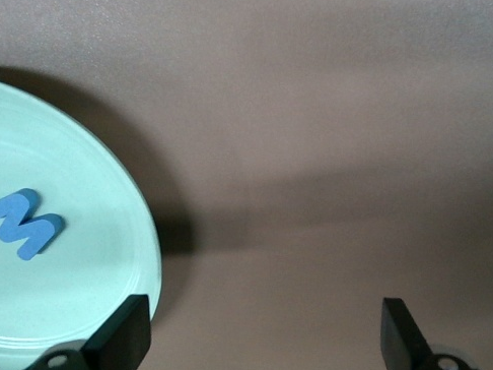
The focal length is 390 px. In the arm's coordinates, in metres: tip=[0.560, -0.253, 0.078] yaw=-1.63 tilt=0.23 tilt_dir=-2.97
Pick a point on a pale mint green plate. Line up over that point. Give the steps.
Pale mint green plate: pixel (25, 306)
Where the gripper would land: (266, 226)
Gap right in the image: about -0.156 m
Gap up in the image: about -0.046 m
Image right, in the arm's axes = (cos(yaw), sin(yaw)) = (cos(-1.63), sin(-1.63)) = (-0.059, -0.998)
Image up, in the arm's axes = (-sin(yaw), cos(yaw)) = (0.998, -0.059)
Move = gap right * image right + gap up * image up = -0.156 * (-0.059, -0.998) + (-0.046) * (0.998, -0.059) = (-0.037, 0.158) m
Goal = tip + move = (0.560, -0.253) + (-0.037, 0.158) = (0.523, -0.095) m
Length of the move = sqrt((-0.037)^2 + 0.158^2) = 0.162 m
Lined up to begin with (within 0.02 m)? 0.162 >= 0.02, so no
